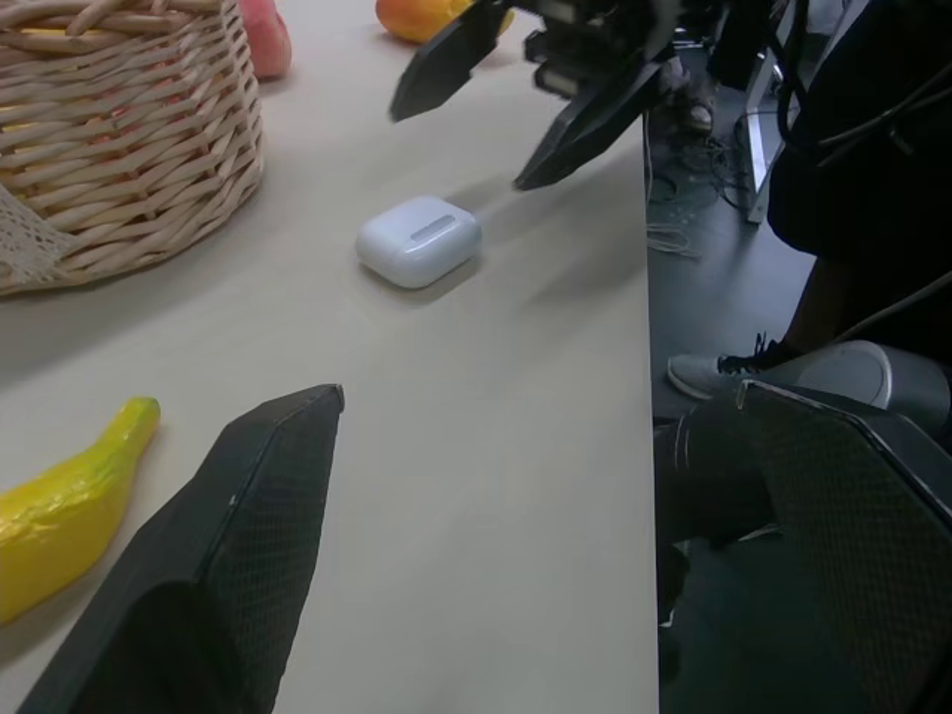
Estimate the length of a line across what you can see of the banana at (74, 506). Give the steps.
True span ≈ 2.6 cm
Edges: (48, 471), (104, 548)
Apparent span = √((104 − 48)² + (548 − 471)²) = 95 px
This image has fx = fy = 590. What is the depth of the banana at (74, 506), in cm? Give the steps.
Distance from the camera = focal length × true span ÷ apparent span = 590 × 2.6 ÷ 95 = 16.1 cm
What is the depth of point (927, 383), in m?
0.323
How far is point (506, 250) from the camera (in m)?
0.289
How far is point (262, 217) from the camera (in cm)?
30.0
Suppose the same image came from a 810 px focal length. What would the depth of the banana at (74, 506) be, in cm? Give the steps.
Distance from the camera = focal length × true span ÷ apparent span = 810 × 2.6 ÷ 95 = 22.2 cm
